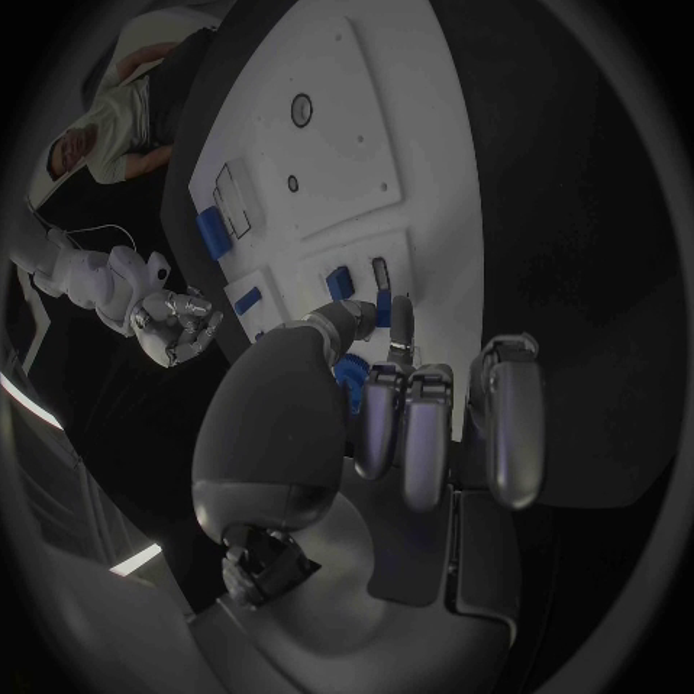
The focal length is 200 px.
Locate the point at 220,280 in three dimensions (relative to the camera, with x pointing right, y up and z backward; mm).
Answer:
(-264, 112, -352)

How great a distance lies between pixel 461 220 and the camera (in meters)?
0.105

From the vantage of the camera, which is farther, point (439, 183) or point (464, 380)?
point (464, 380)

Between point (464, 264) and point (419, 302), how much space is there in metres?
0.045

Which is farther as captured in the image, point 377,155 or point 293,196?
point 293,196

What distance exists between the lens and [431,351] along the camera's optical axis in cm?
17.3

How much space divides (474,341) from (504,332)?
0.027m

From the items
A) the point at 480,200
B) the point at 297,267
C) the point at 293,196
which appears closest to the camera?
the point at 480,200

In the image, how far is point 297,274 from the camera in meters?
0.214

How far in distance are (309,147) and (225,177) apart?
0.120m

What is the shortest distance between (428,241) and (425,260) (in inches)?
0.48

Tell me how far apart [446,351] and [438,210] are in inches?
3.85

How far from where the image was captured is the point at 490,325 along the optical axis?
0.133m

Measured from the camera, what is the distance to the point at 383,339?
198 millimetres

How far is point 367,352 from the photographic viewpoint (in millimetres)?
220

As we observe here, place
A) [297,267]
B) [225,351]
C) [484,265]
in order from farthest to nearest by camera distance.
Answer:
[225,351] → [297,267] → [484,265]

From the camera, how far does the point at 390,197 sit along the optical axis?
0.115m

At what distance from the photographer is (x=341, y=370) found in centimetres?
24.3

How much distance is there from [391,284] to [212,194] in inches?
11.29

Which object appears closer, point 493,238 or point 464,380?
point 493,238

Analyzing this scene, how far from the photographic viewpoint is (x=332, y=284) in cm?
16.0

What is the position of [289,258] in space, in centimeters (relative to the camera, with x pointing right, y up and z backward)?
(-6.6, 8.0, -20.7)

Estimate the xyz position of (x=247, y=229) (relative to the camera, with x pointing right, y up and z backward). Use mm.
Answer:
(-112, 105, -188)
